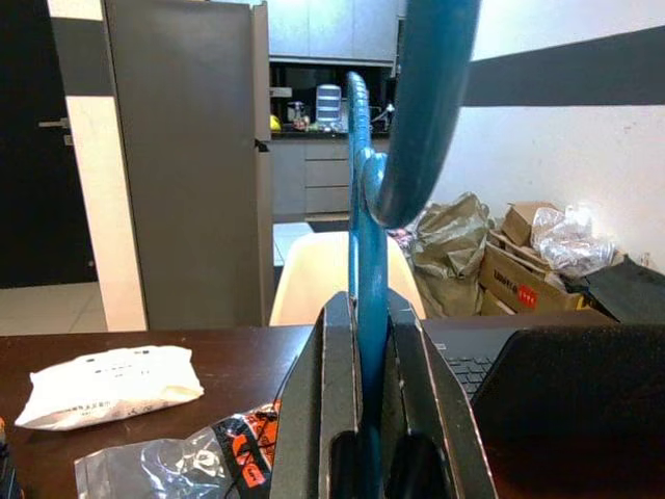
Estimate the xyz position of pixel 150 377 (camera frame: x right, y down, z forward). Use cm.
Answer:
(-19.8, 13.8, 45.0)

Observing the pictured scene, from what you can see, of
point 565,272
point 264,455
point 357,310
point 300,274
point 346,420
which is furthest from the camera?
point 565,272

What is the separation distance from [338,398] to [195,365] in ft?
1.601

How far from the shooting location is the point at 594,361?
0.356m

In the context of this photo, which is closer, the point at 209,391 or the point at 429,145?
the point at 429,145

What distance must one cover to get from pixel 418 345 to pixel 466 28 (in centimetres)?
5.5

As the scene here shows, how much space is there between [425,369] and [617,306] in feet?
4.369

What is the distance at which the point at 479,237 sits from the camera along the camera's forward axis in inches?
63.87

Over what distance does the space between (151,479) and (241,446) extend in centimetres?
7.6

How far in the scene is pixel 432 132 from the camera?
6.8cm

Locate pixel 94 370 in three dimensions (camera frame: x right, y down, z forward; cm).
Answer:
(-25.6, 13.0, 44.7)

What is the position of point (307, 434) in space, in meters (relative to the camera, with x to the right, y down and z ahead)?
(-0.004, 0.029, 0.066)

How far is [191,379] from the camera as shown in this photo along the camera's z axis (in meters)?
0.464

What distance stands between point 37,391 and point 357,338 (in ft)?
1.527

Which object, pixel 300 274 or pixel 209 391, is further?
pixel 300 274

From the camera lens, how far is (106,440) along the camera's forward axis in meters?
0.396

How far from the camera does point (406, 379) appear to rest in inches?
2.87

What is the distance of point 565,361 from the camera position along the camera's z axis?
351mm

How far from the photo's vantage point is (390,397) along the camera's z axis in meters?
0.076

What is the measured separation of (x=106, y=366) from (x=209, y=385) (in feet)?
0.362

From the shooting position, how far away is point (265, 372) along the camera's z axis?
50.7 centimetres

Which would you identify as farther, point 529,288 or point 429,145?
point 529,288

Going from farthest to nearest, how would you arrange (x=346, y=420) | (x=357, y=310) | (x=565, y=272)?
(x=565, y=272), (x=357, y=310), (x=346, y=420)
